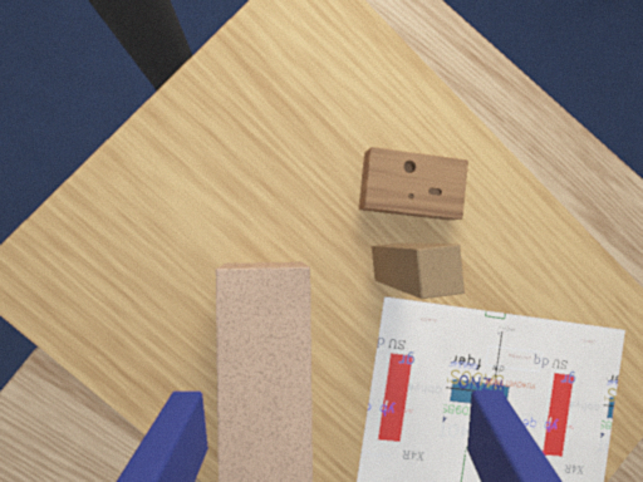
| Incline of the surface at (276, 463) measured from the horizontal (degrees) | 0 |
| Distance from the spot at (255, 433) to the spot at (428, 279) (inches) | 5.5 |
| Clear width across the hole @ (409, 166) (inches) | 0.4 |
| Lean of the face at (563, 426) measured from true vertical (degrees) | 90 |
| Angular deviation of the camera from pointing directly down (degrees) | 7 |
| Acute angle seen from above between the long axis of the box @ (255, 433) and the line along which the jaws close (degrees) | 90 |
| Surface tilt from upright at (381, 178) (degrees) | 90 |
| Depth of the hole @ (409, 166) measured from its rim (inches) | 0.4 |
